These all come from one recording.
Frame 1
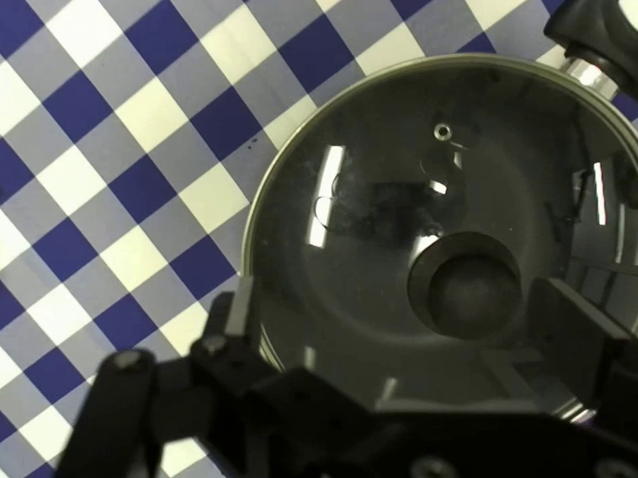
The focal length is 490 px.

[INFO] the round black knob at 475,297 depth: 25 cm
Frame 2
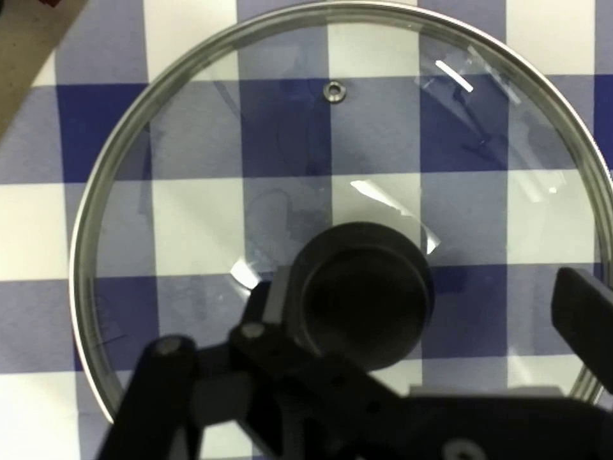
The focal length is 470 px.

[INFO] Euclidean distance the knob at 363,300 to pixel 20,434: 18 cm
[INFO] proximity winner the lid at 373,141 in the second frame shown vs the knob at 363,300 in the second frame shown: the knob
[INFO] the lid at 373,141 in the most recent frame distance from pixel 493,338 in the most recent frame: 11 cm
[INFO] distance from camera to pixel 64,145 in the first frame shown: 39 cm
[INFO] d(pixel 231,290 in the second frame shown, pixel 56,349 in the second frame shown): 9 cm
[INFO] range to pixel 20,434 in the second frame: 23 cm
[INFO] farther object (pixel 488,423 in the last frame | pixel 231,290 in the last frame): pixel 231,290 in the last frame
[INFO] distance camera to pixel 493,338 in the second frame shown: 22 cm
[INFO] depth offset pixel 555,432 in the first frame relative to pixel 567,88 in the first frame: -18 cm
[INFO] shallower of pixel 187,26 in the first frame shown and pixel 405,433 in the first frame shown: pixel 405,433 in the first frame shown
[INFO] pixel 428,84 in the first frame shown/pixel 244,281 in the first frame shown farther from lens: pixel 428,84 in the first frame shown
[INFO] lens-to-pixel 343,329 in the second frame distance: 18 cm
